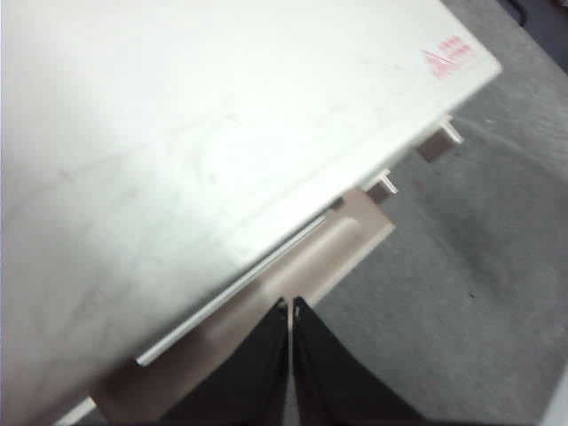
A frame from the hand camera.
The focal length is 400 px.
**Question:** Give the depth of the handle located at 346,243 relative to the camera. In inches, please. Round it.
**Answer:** Approximately 7 in.

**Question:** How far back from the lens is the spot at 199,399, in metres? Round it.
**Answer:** About 0.07 m.

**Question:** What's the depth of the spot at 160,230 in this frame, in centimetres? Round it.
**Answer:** It's about 13 cm away.

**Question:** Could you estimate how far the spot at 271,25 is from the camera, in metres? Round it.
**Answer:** Estimated at 0.19 m.

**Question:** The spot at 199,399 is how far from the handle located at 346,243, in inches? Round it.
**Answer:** They're about 4 in apart.

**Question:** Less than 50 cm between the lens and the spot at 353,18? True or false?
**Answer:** true

